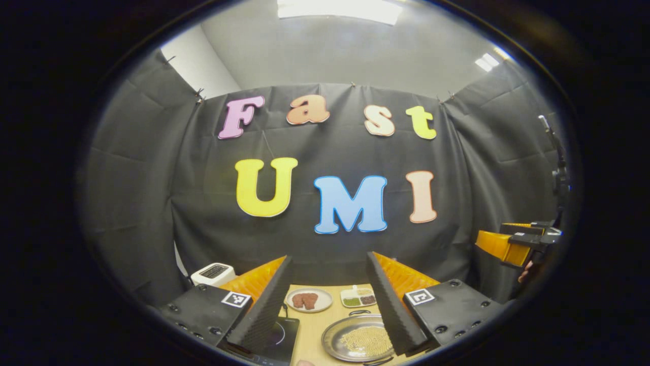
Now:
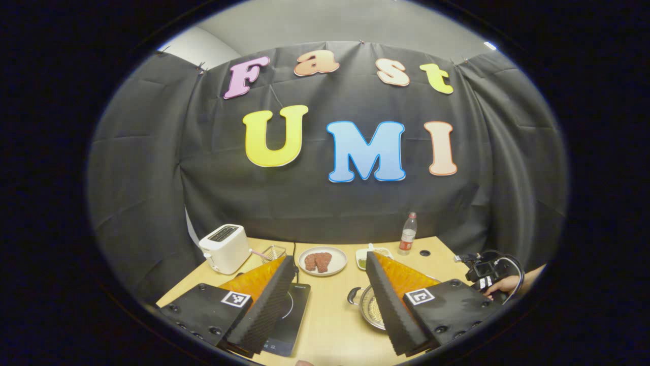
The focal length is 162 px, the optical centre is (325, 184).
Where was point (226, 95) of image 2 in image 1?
[220, 135]
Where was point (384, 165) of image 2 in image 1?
[367, 218]
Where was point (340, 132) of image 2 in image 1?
[326, 187]
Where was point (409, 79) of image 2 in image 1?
[394, 127]
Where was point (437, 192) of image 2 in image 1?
[417, 237]
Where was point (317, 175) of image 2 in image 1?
[304, 226]
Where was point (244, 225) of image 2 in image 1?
[234, 266]
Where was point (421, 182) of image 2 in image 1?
[402, 229]
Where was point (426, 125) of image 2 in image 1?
[408, 176]
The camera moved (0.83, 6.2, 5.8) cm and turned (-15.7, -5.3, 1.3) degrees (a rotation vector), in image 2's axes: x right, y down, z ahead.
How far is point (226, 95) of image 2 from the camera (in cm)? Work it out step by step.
Match in image 1: (220, 135)
Lens distortion: too large to triangulate
Depth by eye ≈ 71.1 cm
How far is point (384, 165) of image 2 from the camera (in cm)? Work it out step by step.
Match in image 1: (367, 218)
Lens distortion: small
Corrected for the turn = (367, 218) rotated by (15.7, 5.3, -1.3) degrees = (383, 172)
Disparity in y = 172 − 165 = 7 px, too small to triangulate
Depth by eye ≈ 70.0 cm
